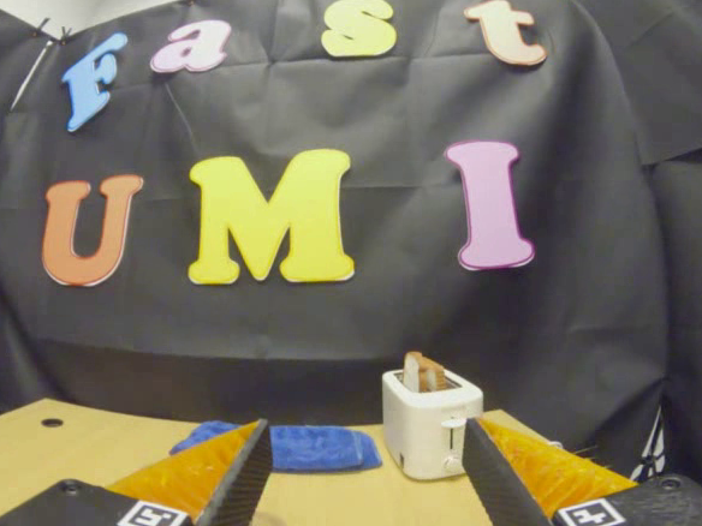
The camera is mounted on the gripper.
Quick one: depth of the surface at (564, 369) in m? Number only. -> 0.710
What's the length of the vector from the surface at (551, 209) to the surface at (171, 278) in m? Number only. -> 0.844
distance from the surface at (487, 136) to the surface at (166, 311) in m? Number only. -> 0.832
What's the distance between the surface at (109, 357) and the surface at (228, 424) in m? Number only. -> 0.349
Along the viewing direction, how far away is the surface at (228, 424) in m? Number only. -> 0.689
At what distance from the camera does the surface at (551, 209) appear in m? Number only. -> 0.737
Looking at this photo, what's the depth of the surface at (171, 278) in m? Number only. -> 0.787
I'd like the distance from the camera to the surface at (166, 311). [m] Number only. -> 0.772
